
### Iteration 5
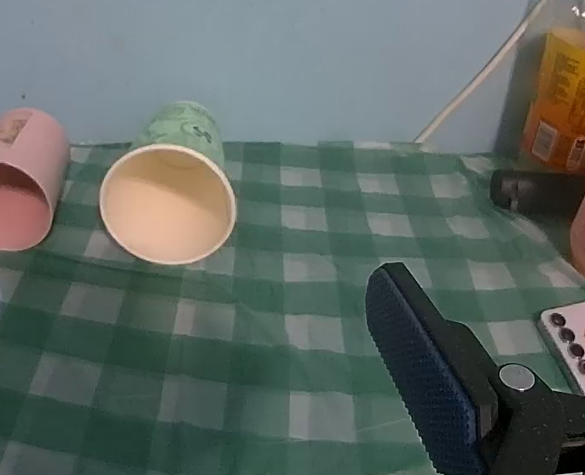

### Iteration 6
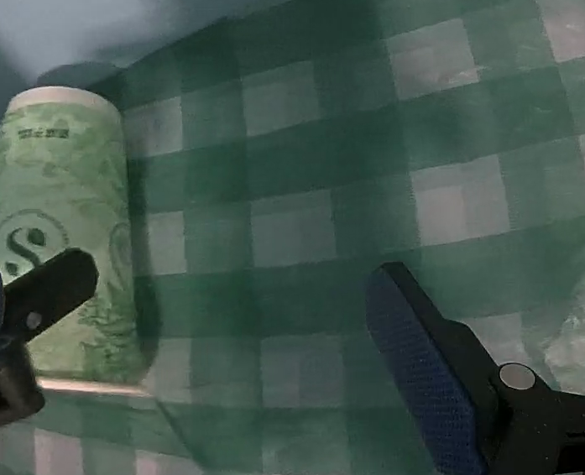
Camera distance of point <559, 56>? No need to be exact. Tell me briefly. The distance between the lens and point <559, 56> is 7 in.
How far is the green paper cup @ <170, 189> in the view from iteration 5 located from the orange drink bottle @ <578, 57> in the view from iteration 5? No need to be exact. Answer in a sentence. The 3D distance between the green paper cup @ <170, 189> in the view from iteration 5 and the orange drink bottle @ <578, 57> in the view from iteration 5 comes to 14 in.
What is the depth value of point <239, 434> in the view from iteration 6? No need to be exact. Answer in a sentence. The estimated depth of point <239, 434> in the view from iteration 6 from the camera is 8 in.
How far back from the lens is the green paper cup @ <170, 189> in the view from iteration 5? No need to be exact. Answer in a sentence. The picture puts the green paper cup @ <170, 189> in the view from iteration 5 at a depth of 14 in.
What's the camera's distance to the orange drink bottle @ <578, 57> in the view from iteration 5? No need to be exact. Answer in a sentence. As far as I can tell, the orange drink bottle @ <578, 57> in the view from iteration 5 is 15 in from the camera.
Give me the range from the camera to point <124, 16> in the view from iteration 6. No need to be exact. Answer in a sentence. The camera's distance to point <124, 16> in the view from iteration 6 comes out to 8 in.
